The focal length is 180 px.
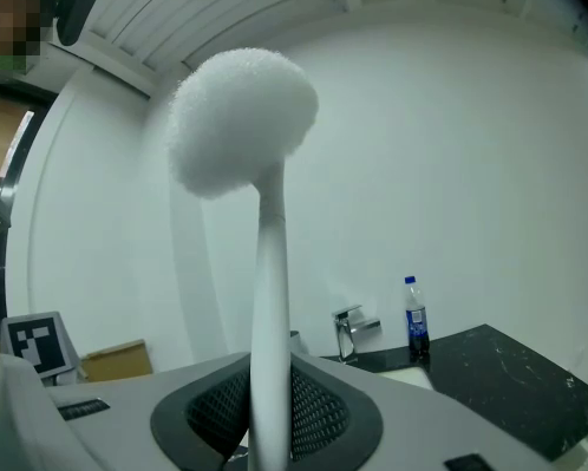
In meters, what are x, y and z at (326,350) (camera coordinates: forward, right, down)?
(0.616, 0.137, 0.445)

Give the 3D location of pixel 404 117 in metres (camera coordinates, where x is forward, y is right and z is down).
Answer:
(0.680, 0.497, -0.532)

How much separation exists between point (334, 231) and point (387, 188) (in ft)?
0.883

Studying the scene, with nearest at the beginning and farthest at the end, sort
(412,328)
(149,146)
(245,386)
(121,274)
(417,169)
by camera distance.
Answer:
(245,386), (412,328), (417,169), (121,274), (149,146)

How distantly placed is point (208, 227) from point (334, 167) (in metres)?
0.680

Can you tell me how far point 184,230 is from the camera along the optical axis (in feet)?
2.527

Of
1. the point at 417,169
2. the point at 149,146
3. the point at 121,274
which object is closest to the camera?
the point at 417,169

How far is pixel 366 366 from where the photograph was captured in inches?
18.94

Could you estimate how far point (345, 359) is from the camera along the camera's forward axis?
0.546 metres

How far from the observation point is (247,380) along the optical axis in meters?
0.076

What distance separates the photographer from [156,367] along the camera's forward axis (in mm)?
605

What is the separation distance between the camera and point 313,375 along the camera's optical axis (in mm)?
67

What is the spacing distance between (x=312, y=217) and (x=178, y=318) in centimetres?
70.6

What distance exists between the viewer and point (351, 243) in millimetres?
664

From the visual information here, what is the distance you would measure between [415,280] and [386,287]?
10.6 cm

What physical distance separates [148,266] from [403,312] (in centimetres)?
117.6

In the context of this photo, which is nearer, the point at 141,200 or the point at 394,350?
the point at 394,350

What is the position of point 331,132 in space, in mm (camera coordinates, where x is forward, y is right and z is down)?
(767, 174, -467)

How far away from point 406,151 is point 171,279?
1130mm

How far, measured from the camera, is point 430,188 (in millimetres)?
609

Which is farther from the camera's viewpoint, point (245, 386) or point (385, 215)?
point (385, 215)

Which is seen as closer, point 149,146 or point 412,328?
point 412,328

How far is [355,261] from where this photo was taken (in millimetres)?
647
